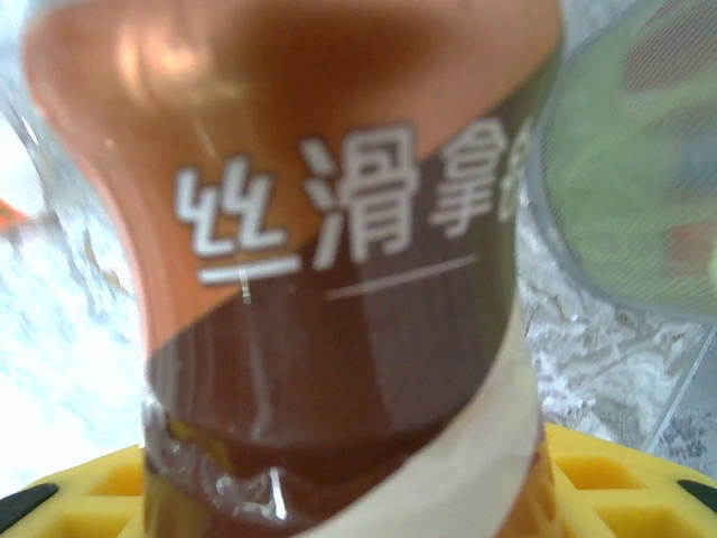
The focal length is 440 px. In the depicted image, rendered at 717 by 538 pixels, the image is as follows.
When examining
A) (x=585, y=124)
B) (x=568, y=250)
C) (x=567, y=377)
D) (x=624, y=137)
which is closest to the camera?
(x=624, y=137)

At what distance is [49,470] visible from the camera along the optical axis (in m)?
0.228

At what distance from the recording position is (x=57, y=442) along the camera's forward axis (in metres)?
0.228

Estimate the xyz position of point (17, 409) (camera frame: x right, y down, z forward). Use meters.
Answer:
(-0.177, 0.072, 0.224)

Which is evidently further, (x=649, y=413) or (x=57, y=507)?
(x=649, y=413)

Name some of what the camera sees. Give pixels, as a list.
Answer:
- coppery brown bottle [337,224]

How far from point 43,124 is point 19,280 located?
0.269ft

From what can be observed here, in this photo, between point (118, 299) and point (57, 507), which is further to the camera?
point (118, 299)

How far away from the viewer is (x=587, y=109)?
0.247 meters

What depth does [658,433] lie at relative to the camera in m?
0.333

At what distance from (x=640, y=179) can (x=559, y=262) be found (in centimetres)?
10.0

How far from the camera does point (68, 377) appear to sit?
0.230 metres

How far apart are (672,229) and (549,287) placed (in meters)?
0.105

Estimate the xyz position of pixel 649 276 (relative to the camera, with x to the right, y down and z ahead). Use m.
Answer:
(0.161, 0.004, 0.241)

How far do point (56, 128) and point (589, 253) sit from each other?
12.32 inches

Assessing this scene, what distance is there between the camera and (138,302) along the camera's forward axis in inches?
9.35

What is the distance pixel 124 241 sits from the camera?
237 millimetres

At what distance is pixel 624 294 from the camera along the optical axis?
10.89 inches
